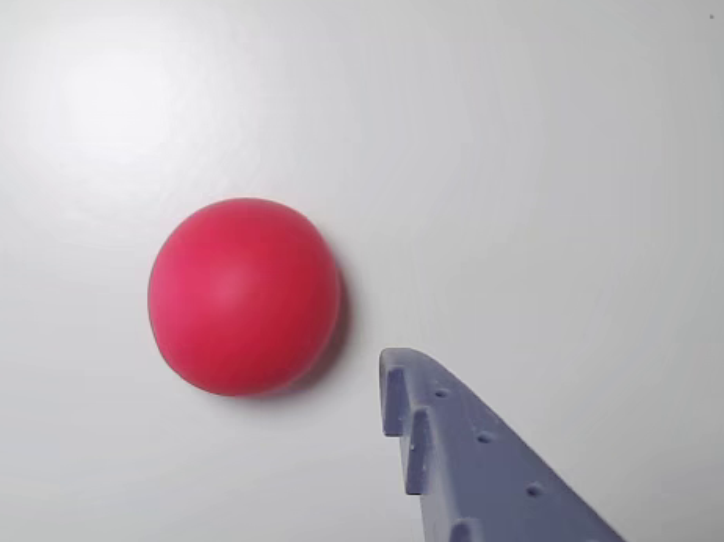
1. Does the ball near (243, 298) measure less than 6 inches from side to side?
yes
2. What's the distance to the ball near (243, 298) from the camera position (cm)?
23.3
